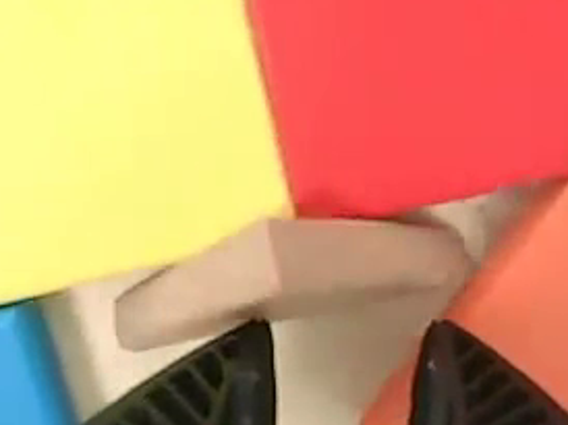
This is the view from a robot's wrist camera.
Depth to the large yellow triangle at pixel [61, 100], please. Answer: 11.6 cm
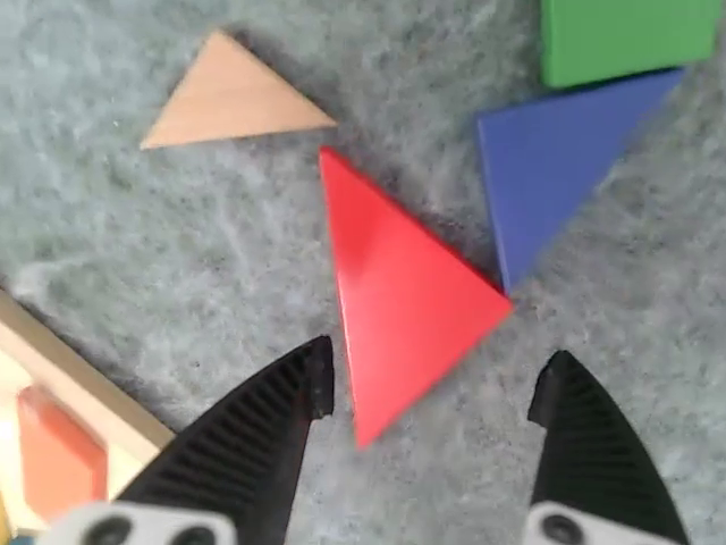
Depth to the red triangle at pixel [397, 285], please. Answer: 13.7 cm
